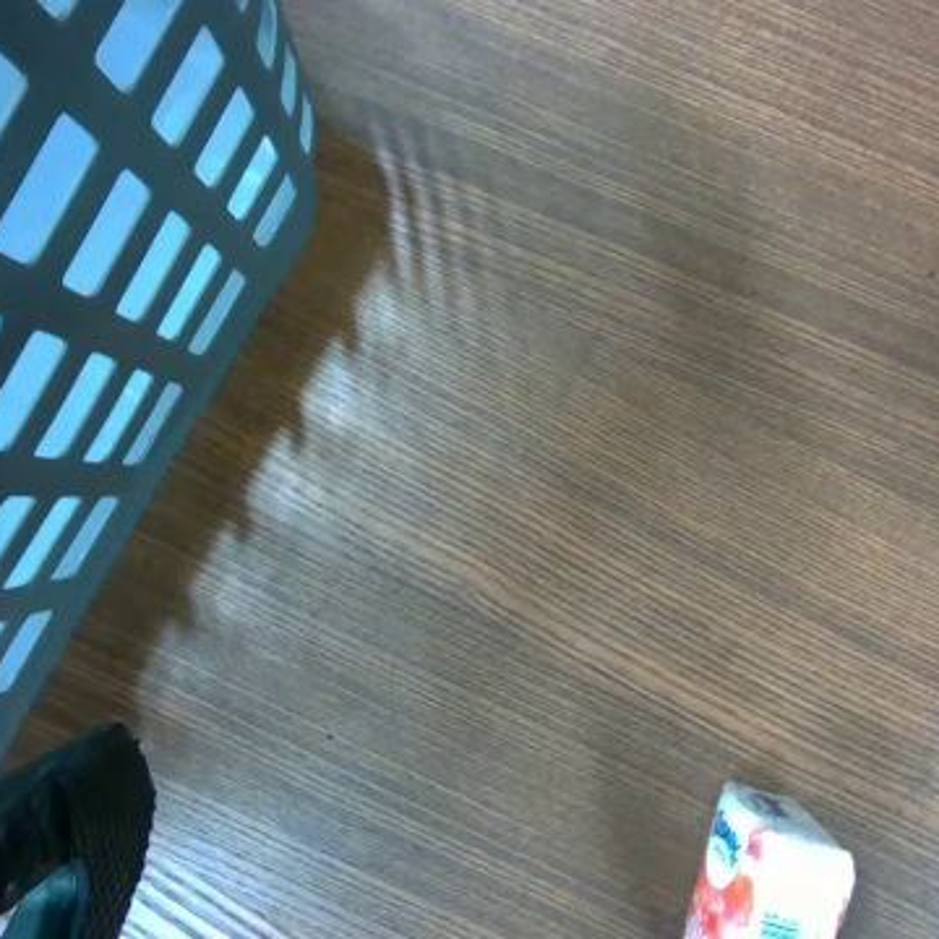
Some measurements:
Measured along the approach axis, the fingertips are short of the grey plastic lattice basket at (24, 160) by 7.7 cm.
According to the wrist camera, the grey plastic lattice basket at (24, 160) sits relative to the claw's center line at 5.7 cm up.
Taken left-right from the claw, the grey plastic lattice basket at (24, 160) is located 9.0 cm left.
